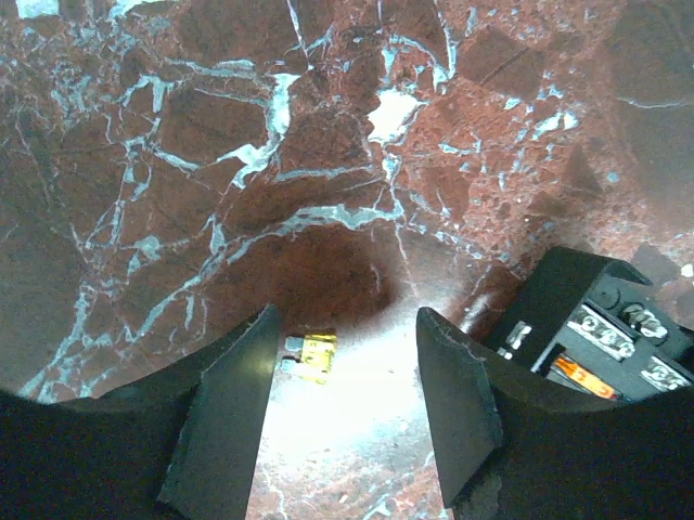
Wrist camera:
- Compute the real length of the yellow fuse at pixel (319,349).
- The true length of the yellow fuse at pixel (319,349), not its pixel size, is 0.019 m.
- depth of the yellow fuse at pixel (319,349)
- The camera is separated from the yellow fuse at pixel (319,349) by 0.161 m.
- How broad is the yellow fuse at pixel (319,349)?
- A gripper closing on the yellow fuse at pixel (319,349) needs an opening of about 0.012 m.
